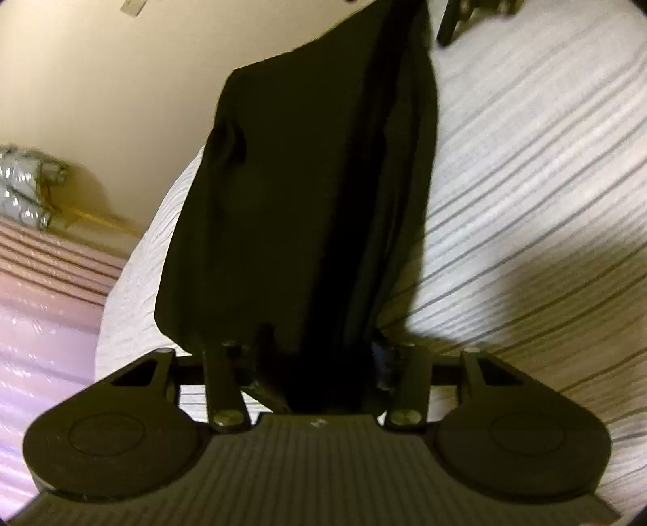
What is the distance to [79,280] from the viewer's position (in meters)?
1.067

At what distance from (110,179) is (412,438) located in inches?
64.65

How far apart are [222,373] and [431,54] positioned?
0.204 meters

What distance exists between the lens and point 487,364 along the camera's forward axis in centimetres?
8.3

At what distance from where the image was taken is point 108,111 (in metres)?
0.885

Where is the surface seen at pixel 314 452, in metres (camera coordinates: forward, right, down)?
(0.055, -0.002, 0.038)

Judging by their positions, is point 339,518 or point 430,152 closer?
point 339,518

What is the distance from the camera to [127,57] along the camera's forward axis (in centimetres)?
73.3

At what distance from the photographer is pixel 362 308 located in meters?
0.133

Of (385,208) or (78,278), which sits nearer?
(385,208)

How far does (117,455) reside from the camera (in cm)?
4.4

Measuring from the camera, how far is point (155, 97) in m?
0.943

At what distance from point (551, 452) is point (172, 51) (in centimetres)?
130.6

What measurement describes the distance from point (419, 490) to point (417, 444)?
0.014 m

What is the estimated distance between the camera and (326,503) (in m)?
0.042

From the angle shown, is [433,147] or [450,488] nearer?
[450,488]

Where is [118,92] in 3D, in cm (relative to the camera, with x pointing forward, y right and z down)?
(84.1, -82.7, -72.1)
